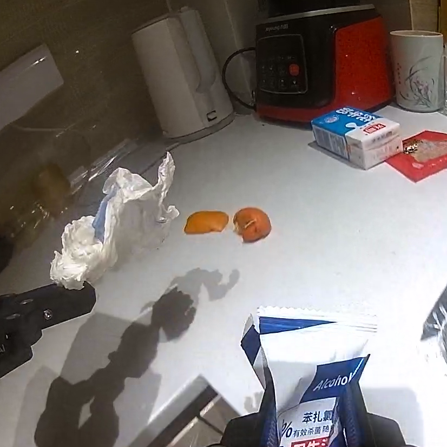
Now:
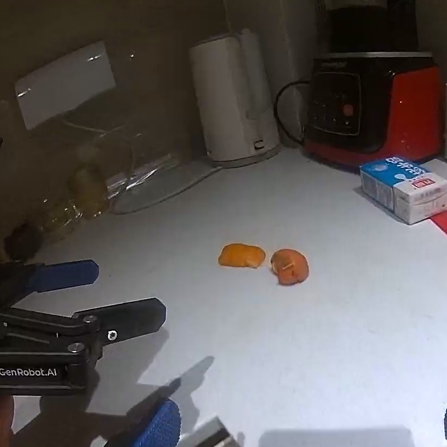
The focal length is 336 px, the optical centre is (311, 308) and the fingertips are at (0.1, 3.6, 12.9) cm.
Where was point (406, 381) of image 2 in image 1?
[377, 315]
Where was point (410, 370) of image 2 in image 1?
[380, 304]
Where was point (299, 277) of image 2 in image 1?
[262, 232]
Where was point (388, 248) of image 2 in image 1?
[347, 194]
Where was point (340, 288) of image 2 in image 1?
[303, 238]
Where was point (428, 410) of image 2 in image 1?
[403, 339]
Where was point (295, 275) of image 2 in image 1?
[258, 231]
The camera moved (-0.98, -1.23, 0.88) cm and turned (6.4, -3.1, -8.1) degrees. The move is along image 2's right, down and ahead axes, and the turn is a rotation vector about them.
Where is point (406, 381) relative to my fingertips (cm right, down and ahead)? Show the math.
Match in image 1: (377, 315)
Lens distortion: too large to triangulate
Depth by eye ≈ 22.6 cm
Right of the camera ≈ 6.7 cm
Down from the camera ≈ 5.1 cm
Offset = (right, down, depth) - fingertips = (6.7, 5.1, 22.6) - (0.1, 3.6, 12.9) = (6.6, 1.5, 9.7) cm
If I closed now, would that point be between the fingertips? no
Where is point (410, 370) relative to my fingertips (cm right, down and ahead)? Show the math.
Match in image 1: (380, 304)
Lens distortion: too large to triangulate
Depth by eye ≈ 23.2 cm
Right of the camera ≈ 7.2 cm
Down from the camera ≈ 4.4 cm
Offset = (right, down, depth) - fingertips = (7.2, 4.4, 23.2) - (0.1, 3.6, 12.9) = (7.1, 0.8, 10.3) cm
If I closed now, would that point be between the fingertips? no
